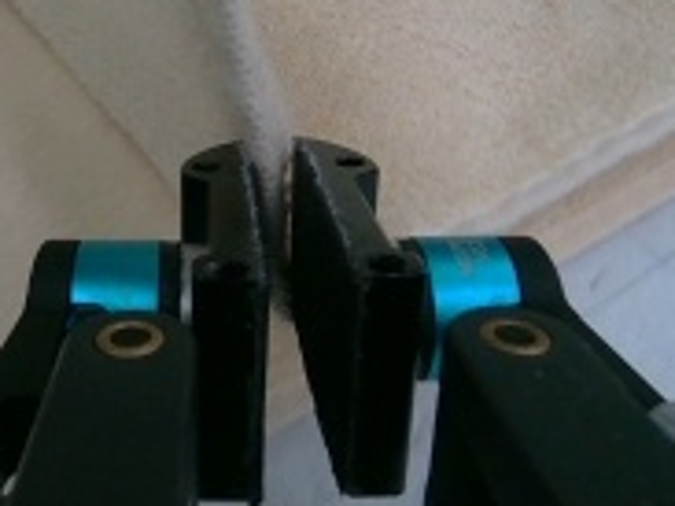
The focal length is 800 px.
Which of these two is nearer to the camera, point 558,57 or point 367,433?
point 367,433

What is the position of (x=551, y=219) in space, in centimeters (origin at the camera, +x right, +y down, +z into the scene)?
(3.5, -0.6, 14.2)

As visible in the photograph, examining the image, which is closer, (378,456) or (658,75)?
(378,456)

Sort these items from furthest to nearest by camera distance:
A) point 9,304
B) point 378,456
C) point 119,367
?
point 9,304
point 378,456
point 119,367

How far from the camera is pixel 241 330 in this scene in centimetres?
8.0

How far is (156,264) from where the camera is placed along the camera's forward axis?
3.29 inches

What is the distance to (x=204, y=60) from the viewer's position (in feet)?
0.510

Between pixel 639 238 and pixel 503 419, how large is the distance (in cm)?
9.9

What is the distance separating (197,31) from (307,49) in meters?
0.024

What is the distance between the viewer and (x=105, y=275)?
0.081 m

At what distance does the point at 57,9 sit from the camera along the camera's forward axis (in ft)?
0.547

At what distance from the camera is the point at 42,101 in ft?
0.517

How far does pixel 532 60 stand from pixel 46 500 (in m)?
0.142

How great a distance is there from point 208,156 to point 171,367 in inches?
1.74

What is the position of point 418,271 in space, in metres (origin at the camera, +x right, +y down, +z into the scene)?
(0.007, 0.002, 0.081)

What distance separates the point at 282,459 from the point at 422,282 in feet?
0.159

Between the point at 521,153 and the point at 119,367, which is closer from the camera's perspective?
the point at 119,367

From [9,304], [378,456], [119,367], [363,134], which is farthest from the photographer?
[363,134]

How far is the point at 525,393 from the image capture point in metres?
0.067

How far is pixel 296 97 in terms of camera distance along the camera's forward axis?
0.534ft

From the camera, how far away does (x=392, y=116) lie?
0.523 ft

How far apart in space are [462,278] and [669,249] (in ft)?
0.267

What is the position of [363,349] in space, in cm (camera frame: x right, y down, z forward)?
(0.2, 0.9, 8.2)
